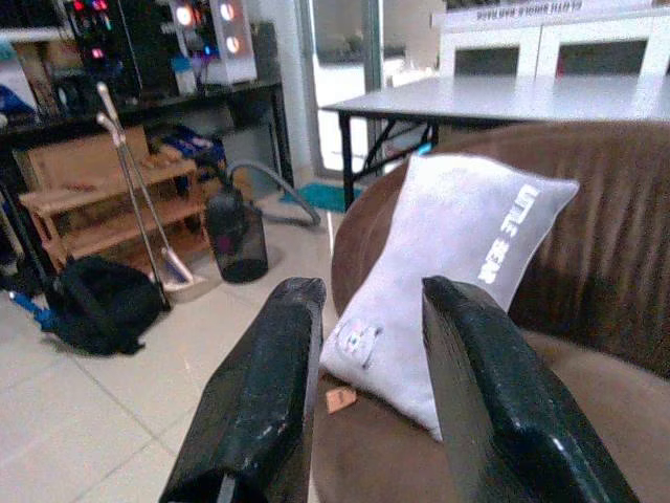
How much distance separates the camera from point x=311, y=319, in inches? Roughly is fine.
Close to 3 in.
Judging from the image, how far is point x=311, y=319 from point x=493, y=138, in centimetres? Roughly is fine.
Around 83 cm, point to point.
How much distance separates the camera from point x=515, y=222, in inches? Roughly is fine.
Somewhere near 23 in.
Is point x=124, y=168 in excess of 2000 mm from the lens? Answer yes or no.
no
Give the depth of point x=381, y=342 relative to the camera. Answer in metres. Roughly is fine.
Somewhere near 0.60 m.
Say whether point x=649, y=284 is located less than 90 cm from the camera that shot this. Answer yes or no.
yes
